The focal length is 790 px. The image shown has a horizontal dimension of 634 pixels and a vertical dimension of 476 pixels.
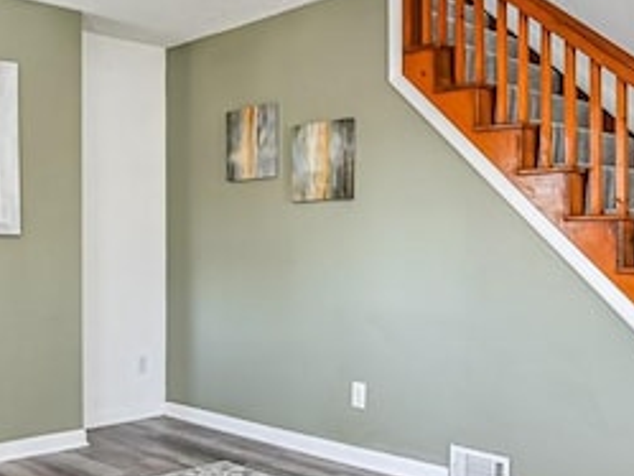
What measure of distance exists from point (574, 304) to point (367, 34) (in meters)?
1.68

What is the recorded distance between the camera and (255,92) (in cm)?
460

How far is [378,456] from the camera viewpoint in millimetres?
3956

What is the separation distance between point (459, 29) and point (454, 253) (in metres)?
1.02

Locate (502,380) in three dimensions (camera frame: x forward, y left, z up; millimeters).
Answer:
(3549, -808, -636)

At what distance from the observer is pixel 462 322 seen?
12.1ft

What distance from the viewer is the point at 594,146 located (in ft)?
10.8

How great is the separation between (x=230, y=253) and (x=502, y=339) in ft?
6.00

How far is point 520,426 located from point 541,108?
1423 millimetres

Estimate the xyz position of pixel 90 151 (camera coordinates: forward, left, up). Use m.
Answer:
(4.78, 1.41, 0.53)

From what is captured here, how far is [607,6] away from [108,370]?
11.5 feet

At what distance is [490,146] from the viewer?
11.8 ft

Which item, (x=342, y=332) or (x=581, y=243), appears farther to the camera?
(x=342, y=332)

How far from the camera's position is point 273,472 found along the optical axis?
12.6ft

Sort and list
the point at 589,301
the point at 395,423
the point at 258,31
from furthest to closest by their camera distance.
the point at 258,31 > the point at 395,423 > the point at 589,301

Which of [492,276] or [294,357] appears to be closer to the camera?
[492,276]

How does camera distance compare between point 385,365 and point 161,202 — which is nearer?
point 385,365

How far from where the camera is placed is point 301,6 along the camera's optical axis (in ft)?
14.3

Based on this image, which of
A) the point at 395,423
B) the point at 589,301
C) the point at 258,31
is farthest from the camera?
the point at 258,31

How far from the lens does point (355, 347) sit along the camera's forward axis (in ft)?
13.4

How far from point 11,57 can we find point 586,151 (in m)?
2.89

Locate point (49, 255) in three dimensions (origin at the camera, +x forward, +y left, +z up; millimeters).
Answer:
(4156, 1455, -99)

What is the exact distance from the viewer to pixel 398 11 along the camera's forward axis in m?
3.92
